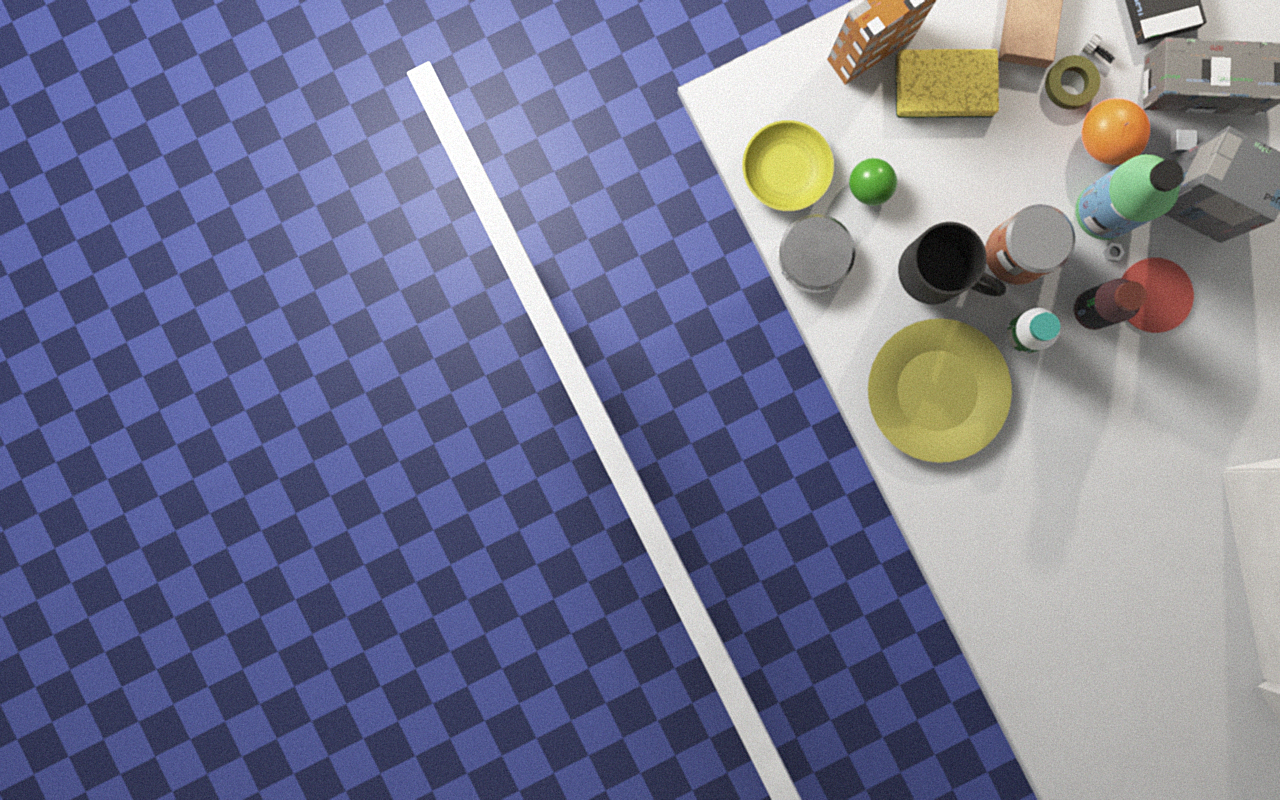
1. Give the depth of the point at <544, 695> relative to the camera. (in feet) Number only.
7.8
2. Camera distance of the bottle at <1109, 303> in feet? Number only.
5.4
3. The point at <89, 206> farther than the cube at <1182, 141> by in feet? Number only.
2.2
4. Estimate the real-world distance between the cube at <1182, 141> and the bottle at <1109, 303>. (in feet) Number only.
0.8
